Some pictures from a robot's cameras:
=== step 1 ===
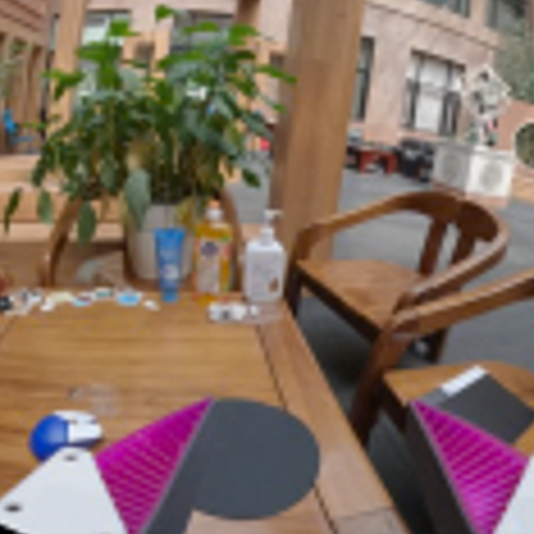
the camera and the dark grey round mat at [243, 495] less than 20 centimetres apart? no
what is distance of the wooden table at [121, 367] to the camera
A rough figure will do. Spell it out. sixty-two centimetres
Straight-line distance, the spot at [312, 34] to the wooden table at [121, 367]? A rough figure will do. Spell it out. one hundred sixty-eight centimetres
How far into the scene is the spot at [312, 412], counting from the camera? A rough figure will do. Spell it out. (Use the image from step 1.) fifty-six centimetres
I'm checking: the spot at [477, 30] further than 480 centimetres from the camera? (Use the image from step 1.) yes
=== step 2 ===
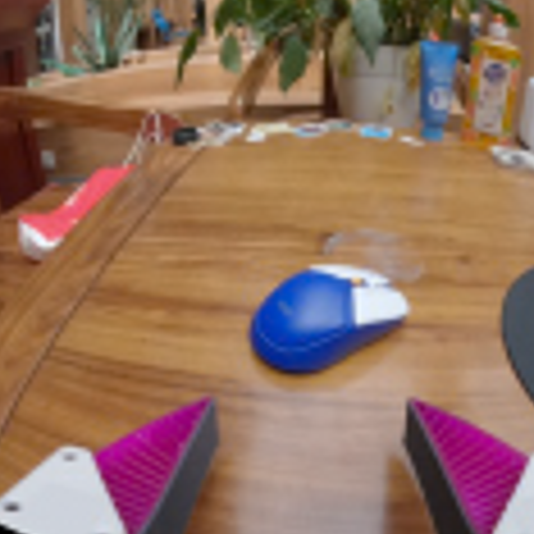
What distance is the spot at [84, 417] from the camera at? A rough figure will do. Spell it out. twenty-two centimetres
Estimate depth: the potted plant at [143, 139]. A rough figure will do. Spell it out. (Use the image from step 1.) one hundred thirteen centimetres
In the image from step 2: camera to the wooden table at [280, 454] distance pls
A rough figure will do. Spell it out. twenty centimetres
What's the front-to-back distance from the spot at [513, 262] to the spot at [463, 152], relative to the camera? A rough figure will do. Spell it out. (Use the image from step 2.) twenty-two centimetres
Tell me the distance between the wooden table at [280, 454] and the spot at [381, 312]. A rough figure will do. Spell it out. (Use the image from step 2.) eleven centimetres
